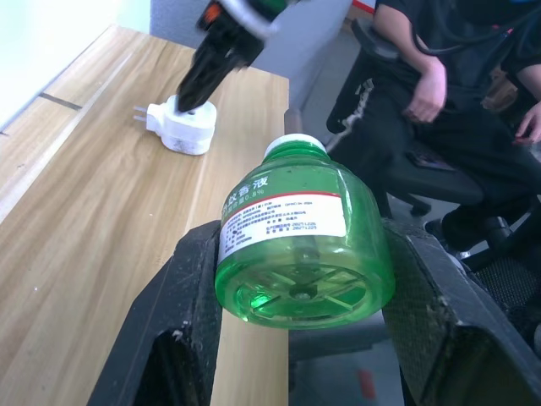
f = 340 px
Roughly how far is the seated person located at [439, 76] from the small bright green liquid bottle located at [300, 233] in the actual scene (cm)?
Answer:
96.9 cm
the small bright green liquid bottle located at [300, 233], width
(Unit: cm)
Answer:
Around 3.8 cm across.
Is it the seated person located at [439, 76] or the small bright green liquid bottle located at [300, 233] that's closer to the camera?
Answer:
The small bright green liquid bottle, it seems.
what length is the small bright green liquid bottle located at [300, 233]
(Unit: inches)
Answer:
2.2 in, roughly.
